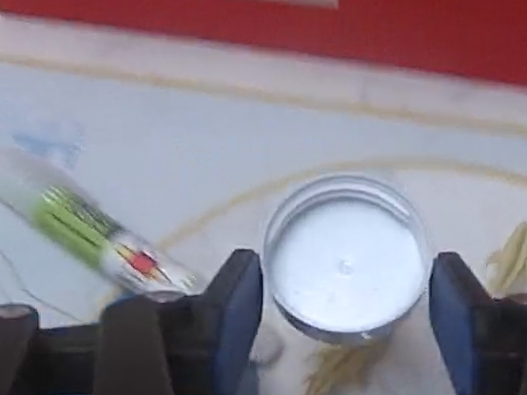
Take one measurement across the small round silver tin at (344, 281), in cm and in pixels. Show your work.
Actual span ≈ 3.7 cm
Edges: (342, 343), (350, 176)
Apparent span = √((350 − 342)² + (343 − 176)²) = 167 px
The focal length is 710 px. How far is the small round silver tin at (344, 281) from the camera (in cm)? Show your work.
Depth = focal length × actual span / apparent span = 710 × 3.7 / 167 = 15.7 cm
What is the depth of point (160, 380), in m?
0.074
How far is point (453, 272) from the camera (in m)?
0.125
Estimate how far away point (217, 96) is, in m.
0.295
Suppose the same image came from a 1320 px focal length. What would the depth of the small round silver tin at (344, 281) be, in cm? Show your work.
Depth = focal length × actual span / apparent span = 1320 × 3.7 / 167 = 29.2 cm
